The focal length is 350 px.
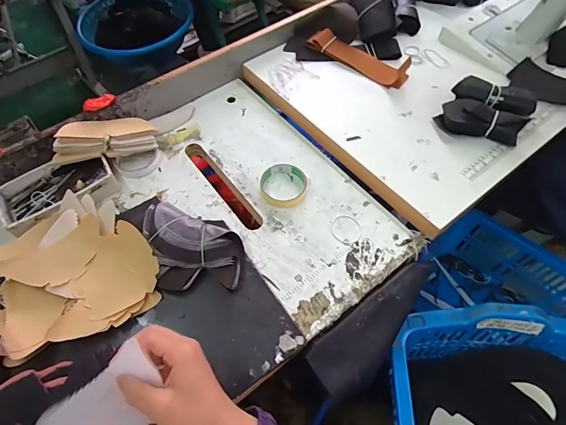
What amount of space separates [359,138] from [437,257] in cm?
60.1

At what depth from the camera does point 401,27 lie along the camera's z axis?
2.741 ft

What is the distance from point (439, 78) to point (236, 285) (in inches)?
23.73

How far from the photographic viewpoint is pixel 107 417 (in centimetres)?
33.5

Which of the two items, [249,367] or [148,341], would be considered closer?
[148,341]

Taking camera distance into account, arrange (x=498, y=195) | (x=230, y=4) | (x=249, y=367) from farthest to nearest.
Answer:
(x=230, y=4), (x=498, y=195), (x=249, y=367)

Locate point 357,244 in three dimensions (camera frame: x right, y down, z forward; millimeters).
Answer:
(120, 51, 591)

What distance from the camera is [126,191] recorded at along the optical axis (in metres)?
0.636

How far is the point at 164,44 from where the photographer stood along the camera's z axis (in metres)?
1.749

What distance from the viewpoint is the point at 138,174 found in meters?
0.656

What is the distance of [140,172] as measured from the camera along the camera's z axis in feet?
2.157

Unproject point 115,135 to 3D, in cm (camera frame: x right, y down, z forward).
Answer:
(-30.5, -14.0, 61.8)

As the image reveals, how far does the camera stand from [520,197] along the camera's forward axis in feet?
3.087

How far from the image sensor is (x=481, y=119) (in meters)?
0.645

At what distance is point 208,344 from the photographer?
1.632 feet

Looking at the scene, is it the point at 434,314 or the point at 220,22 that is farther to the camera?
the point at 220,22

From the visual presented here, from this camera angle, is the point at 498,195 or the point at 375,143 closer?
the point at 375,143

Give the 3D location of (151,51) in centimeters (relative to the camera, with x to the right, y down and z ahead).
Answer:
(-69.7, -84.8, 178.3)

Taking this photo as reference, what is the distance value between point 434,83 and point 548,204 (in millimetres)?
416

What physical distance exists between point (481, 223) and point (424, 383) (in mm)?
512

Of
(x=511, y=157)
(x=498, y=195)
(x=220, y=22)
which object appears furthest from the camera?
(x=220, y=22)

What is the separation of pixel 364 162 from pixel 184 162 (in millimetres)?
337

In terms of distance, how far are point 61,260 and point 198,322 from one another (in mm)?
232
